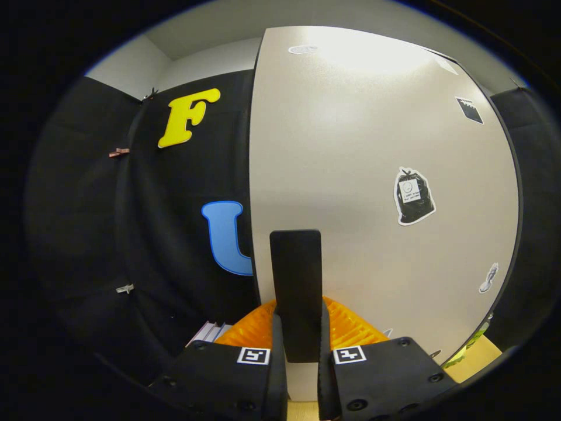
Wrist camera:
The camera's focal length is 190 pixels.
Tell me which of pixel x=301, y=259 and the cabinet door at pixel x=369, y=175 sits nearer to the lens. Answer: pixel x=301, y=259
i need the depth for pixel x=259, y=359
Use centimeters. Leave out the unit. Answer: 6.0
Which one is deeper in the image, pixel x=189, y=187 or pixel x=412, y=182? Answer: pixel x=189, y=187
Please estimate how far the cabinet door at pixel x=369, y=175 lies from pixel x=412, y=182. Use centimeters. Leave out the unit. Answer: 5.1
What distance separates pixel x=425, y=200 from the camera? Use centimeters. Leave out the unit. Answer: 16.0
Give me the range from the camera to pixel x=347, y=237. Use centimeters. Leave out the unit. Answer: 17.0
